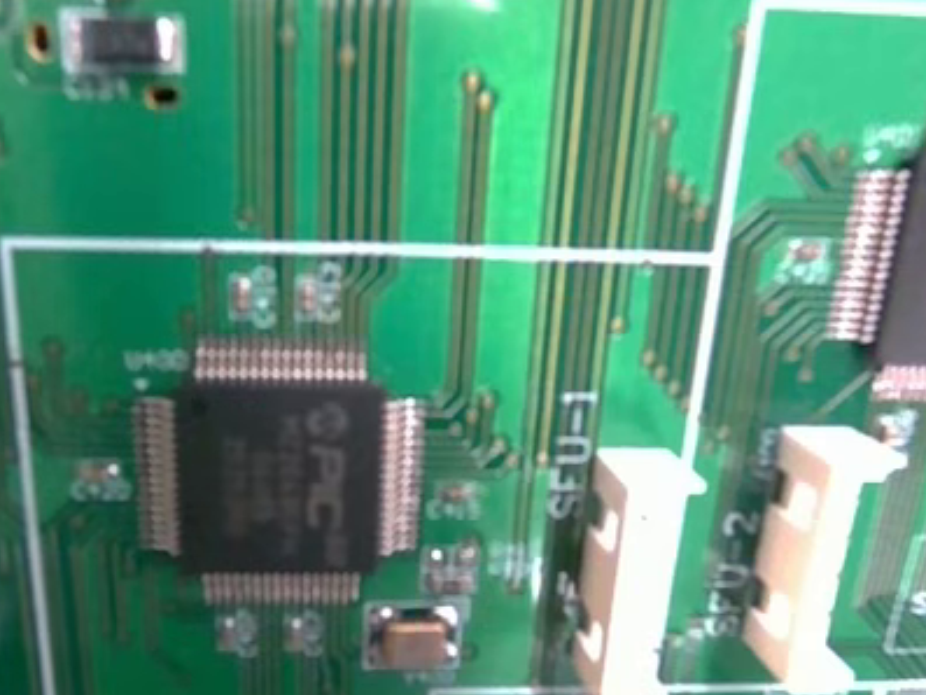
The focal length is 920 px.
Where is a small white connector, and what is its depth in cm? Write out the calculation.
Pixel: (803, 546)
Edges: (784, 686), (848, 428)
Apparent span = √((848 − 784)² + (686 − 428)²) = 266 px
Real span ≈ 1.4 cm
Distance from the camera = focal length × real span / apparent span = 920 × 1.4 / 266 = 4.8 cm
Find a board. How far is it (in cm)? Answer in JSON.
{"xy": [430, 159], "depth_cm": 3.9}
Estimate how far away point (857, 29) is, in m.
0.038
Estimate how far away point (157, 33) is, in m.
0.036
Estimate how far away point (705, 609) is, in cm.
4.8
